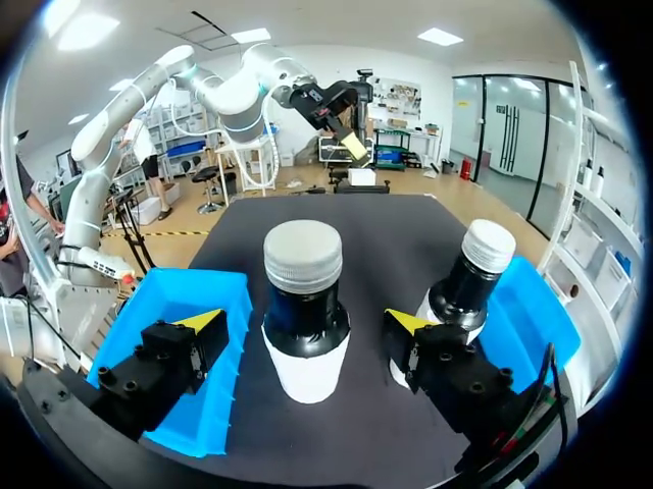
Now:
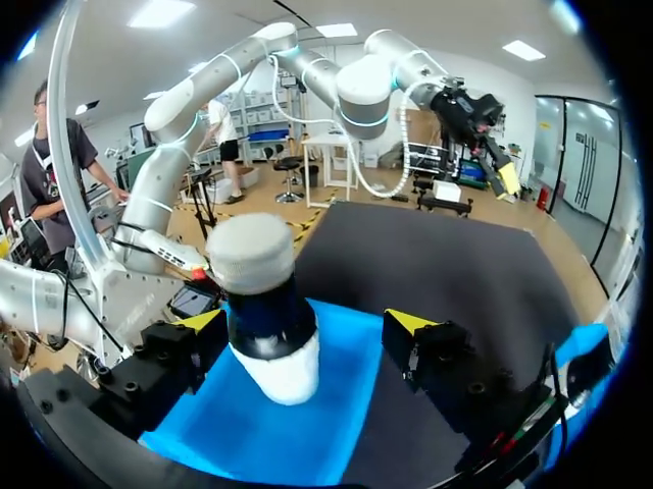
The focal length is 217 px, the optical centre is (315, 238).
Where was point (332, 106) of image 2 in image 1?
[217, 118]
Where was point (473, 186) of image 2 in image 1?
[391, 169]
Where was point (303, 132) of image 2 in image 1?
[219, 141]
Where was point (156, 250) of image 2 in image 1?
[92, 263]
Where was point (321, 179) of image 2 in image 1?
[240, 185]
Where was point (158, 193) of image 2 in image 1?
[88, 214]
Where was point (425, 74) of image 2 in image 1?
[284, 78]
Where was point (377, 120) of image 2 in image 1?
[250, 124]
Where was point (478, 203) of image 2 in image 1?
[395, 183]
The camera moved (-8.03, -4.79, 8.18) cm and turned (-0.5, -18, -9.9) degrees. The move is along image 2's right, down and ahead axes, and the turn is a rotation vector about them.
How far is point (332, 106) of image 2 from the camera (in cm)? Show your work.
In image 1: (217, 118)
Lens distortion: too large to triangulate
Depth by eye ≈ 41.4 cm
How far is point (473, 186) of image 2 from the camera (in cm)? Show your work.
In image 1: (391, 169)
Lens distortion: too large to triangulate
Depth by eye ≈ 291.5 cm
